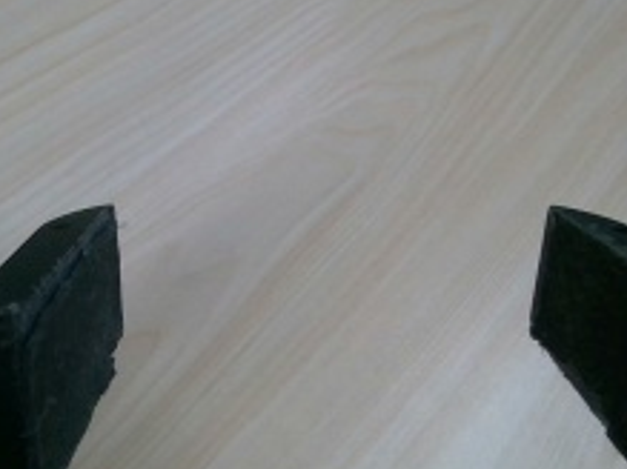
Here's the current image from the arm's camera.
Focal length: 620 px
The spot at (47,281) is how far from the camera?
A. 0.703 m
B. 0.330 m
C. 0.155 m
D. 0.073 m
D
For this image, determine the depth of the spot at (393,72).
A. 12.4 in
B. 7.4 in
A
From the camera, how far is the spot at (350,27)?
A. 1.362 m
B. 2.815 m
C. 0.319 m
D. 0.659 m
C
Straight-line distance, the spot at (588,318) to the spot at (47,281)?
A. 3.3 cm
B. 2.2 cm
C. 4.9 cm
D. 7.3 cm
D
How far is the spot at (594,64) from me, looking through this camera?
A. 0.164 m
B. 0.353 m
B
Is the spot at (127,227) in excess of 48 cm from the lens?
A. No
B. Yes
A
